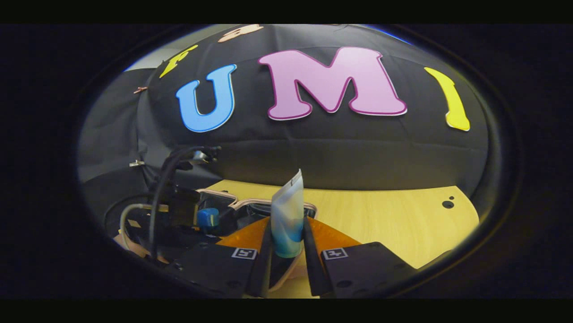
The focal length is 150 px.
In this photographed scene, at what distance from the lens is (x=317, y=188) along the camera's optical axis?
1.643ft

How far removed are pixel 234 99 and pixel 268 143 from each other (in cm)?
19.5

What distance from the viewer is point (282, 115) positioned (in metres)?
0.368

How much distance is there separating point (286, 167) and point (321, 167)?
115 millimetres

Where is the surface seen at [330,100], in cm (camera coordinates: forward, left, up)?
(31.0, -10.7, 18.4)

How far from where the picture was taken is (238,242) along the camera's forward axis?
0.272ft

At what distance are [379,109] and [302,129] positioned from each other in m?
0.220

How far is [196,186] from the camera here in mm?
644

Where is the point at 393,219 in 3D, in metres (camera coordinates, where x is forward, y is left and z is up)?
(0.284, -0.291, -0.168)

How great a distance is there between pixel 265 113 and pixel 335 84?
0.214 metres

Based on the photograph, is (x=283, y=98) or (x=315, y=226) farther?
(x=283, y=98)

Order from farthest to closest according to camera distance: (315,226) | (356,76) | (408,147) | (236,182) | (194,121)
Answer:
1. (236,182)
2. (194,121)
3. (408,147)
4. (356,76)
5. (315,226)

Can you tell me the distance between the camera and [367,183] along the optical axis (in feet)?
1.363

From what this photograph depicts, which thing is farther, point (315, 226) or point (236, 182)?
point (236, 182)

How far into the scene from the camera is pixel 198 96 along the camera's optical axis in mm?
398

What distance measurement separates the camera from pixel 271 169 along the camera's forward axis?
49.6cm

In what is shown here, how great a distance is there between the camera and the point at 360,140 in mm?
341

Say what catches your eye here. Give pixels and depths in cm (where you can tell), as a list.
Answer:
- white-and-blue tube (288, 215)
- suitcase (250, 207): 40.0 cm
